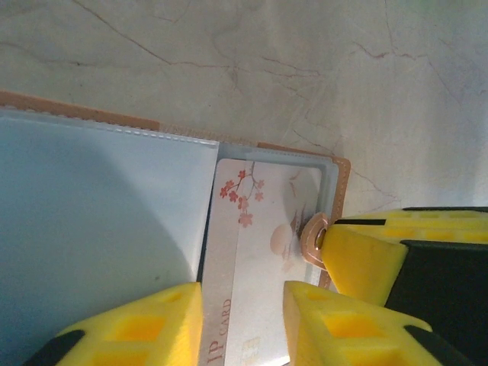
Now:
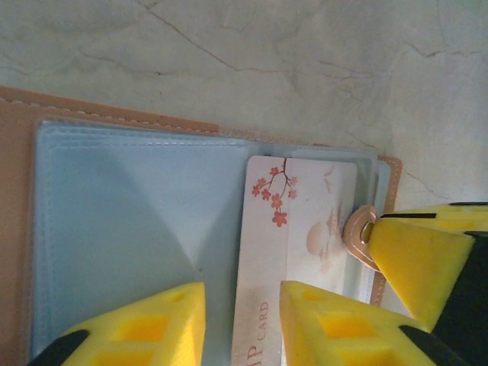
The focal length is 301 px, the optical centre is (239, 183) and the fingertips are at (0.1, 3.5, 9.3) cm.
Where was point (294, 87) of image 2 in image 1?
[235, 83]
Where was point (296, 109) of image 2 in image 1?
[237, 106]
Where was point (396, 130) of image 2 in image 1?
[344, 130]
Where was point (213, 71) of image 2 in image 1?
[143, 64]
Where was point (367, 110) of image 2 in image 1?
[313, 110]
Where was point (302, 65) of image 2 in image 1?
[243, 60]
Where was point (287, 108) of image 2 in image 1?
[227, 105]
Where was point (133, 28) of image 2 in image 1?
[45, 12]
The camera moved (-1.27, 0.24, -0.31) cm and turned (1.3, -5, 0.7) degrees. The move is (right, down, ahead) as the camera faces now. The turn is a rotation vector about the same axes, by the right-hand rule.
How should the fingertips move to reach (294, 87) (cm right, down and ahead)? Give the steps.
Match in image 1: (235, 83)
Lens distortion: small
Without the rotation = (235, 83) rotated by (-1.3, 5, -0.7) degrees = (260, 90)
Shift in x = 260 - 294 = -34 px
Pixels from centre = 260 - 239 = 21 px
Depth = (focal length * move right - pixels from centre * move ahead) / shift = (301 * (-1.27) - 21 * (-0.31)) / (-34) = (-382.27 - (-6.51)) / (-34) = -375.76 / (-34) = 11.1 cm
Right of the camera = (x - centre x) * depth / focal length = (294 - 239) * 11.1 / 301 = 2.0 cm
Down from the camera = (y - centre y) * depth / focal length = (87 - 183) * 11.1 / 301 = -3.5 cm
Offset = (right, down, depth) - fingertips = (2.0, -3.5, 11.1) - (0.1, 3.5, 9.3) = (1.9, -7.0, 1.8) cm
Between the fingers? no
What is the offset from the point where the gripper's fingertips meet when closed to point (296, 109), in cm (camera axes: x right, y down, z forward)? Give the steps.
Match in image 1: (237, 106)
Lens distortion: small
Without the rotation = (237, 106) rotated by (-1.3, 5, -0.7) degrees = (262, 113)
Shift in x = 262 - 296 = -34 px
Pixels from centre = 262 - 239 = 23 px
Depth = (focal length * move right - pixels from centre * move ahead) / shift = (301 * (-1.27) - 23 * (-0.31)) / (-34) = (-382.27 - (-7.13)) / (-34) = -375.14 / (-34) = 11.0 cm
Right of the camera = (x - centre x) * depth / focal length = (296 - 239) * 11.0 / 301 = 2.1 cm
Down from the camera = (y - centre y) * depth / focal length = (109 - 183) * 11.0 / 301 = -2.7 cm
Offset = (right, down, depth) - fingertips = (2.1, -2.7, 11.0) - (0.1, 3.5, 9.3) = (2.0, -6.2, 1.7) cm
Between the fingers? no
